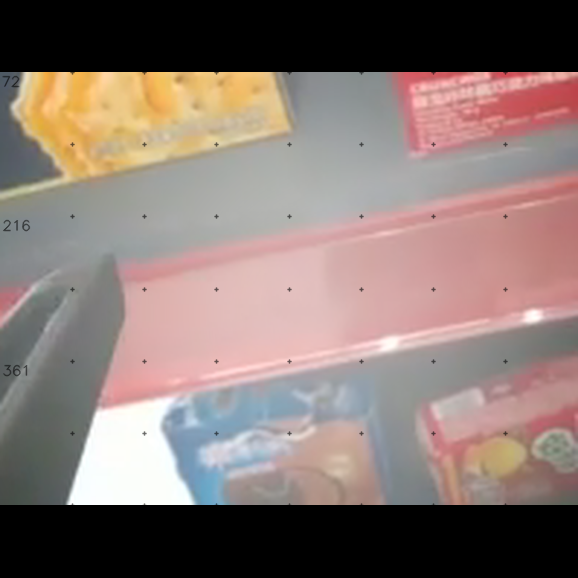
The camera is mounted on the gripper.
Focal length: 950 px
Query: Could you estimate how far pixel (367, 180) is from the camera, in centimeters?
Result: 25.6 centimeters
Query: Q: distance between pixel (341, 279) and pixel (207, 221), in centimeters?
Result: 3.9 centimeters
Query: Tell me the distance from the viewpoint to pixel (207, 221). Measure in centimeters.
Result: 26.0 centimeters
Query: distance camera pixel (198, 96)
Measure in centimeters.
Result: 26.5 centimeters
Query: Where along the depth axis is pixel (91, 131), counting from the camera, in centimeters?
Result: 26.9 centimeters
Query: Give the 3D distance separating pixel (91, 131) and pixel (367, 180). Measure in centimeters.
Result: 7.6 centimeters
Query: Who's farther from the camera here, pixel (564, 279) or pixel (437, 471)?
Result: Pixel (437, 471)
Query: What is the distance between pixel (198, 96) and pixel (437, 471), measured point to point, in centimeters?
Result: 35.2 centimeters
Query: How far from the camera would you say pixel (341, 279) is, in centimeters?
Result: 25.4 centimeters
